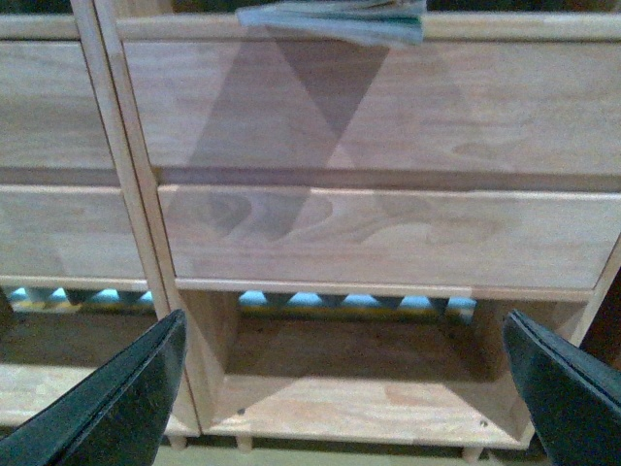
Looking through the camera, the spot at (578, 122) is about 382mm away.
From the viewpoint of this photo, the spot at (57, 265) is 527mm away.
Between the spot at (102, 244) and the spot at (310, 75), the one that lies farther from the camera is the spot at (102, 244).
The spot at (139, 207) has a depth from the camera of 465mm.
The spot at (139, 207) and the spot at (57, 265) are 172mm apart.
